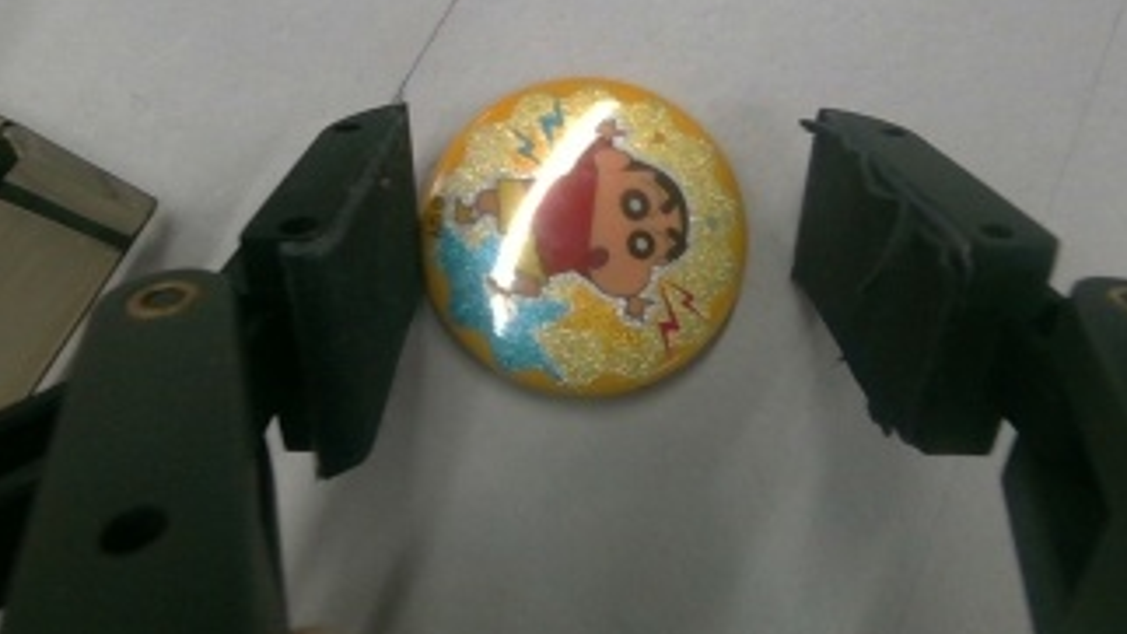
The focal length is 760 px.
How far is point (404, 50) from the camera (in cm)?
11.2
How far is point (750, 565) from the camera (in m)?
0.097
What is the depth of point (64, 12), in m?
0.113
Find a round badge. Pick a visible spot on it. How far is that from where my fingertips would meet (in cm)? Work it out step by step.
Where the fingertips would meet: at (593, 205), depth ≈ 10.8 cm
Round badge: at (582, 215), depth ≈ 10.1 cm
Forward = object depth - fingertip depth = 10.1 - 10.8 = -0.7 cm
Right of the fingertips ≈ -0.2 cm
Down from the fingertips ≈ 0.2 cm
Distance = √(forward² + right² + down²) = √((-0.7)² + (-0.2)² + 0.2²) = 0.8 cm
